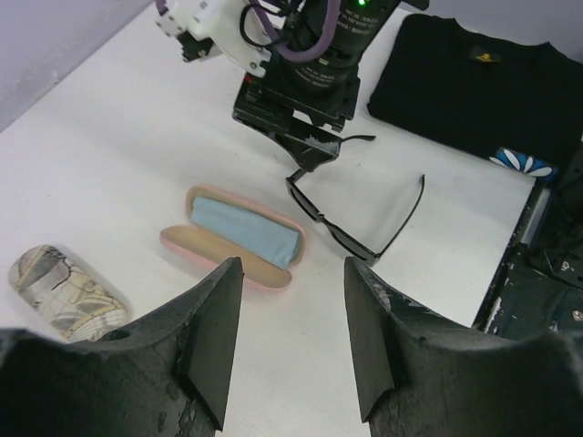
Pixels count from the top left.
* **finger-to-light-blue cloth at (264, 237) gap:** 26.8 cm.
